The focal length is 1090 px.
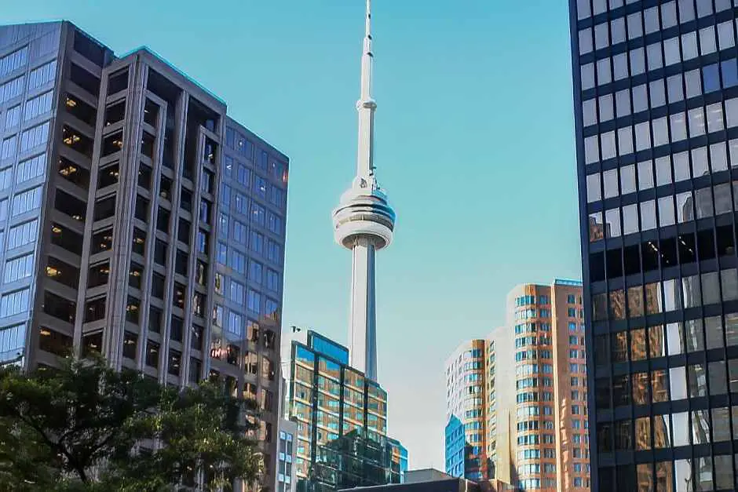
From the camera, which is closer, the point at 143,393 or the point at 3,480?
the point at 3,480

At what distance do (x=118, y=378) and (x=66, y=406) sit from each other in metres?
4.07

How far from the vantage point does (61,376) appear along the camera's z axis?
54625 mm

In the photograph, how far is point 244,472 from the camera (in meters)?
54.7

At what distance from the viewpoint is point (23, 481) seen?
161ft

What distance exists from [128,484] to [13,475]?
523cm

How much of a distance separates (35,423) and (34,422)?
8cm

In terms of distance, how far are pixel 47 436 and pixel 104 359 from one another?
4.96 meters

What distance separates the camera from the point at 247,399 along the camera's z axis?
6175 cm

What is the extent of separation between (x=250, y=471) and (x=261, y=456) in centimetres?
198

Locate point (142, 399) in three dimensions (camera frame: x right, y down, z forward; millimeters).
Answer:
(-11759, 7948, 56719)

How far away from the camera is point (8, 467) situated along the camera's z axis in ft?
160

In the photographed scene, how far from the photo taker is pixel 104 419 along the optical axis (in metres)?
54.4

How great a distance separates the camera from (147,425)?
174ft

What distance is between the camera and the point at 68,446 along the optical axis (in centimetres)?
5478

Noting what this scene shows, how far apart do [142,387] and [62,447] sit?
17.7ft

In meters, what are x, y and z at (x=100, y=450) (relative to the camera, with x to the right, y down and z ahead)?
(-13.71, 10.43, 55.84)

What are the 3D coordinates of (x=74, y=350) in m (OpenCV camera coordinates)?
(-15.49, 5.50, 57.56)

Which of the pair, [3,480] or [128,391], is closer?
[3,480]

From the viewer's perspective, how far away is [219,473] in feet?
176
